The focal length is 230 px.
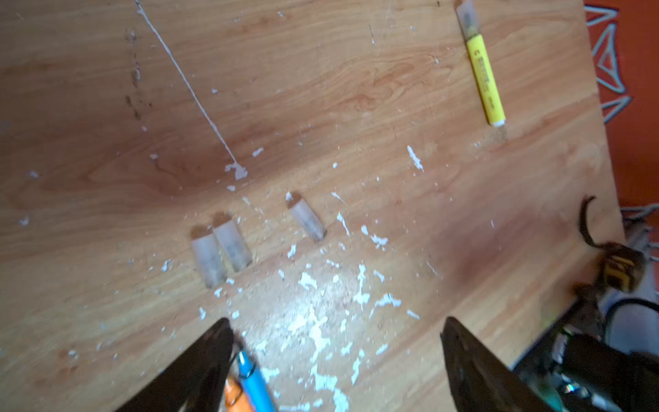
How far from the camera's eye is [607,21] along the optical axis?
0.392 metres

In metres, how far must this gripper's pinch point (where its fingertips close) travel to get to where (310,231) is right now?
0.108

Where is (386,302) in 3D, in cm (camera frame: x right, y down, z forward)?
(5.3, 10.1, 24.0)

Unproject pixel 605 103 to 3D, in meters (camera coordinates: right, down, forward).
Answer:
(0.504, -0.165, 0.428)

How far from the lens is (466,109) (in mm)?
272

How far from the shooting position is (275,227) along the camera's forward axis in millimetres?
199

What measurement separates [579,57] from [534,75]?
0.114m

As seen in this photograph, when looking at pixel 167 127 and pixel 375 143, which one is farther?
pixel 375 143

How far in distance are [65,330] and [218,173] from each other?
0.444ft

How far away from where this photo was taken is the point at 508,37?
0.294 m

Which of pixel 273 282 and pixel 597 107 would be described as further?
pixel 597 107

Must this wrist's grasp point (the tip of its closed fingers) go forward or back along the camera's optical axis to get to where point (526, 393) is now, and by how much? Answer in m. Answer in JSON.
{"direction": "back", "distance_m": 0.032}

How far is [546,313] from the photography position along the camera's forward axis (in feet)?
1.104

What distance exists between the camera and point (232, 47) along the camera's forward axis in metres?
0.183

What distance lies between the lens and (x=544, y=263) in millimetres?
332

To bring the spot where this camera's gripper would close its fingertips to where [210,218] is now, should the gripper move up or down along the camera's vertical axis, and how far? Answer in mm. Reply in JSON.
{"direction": "up", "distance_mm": 36}

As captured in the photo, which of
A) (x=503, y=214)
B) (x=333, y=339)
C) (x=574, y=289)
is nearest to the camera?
(x=333, y=339)

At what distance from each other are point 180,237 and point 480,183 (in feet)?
1.042

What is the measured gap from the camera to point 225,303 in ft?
0.613

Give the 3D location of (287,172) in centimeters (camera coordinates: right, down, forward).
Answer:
(-4.2, -2.1, 20.1)

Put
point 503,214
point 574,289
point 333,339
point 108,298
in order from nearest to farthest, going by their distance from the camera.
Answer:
point 108,298 → point 333,339 → point 503,214 → point 574,289

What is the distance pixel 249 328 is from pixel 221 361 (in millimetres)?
115

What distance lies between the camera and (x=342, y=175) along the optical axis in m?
0.219

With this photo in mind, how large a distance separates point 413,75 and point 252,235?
21.9 cm

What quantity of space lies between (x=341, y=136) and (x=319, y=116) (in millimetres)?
26

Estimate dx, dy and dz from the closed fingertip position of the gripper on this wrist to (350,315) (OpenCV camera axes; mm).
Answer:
(16, 56, 132)

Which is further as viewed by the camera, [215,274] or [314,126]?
[314,126]
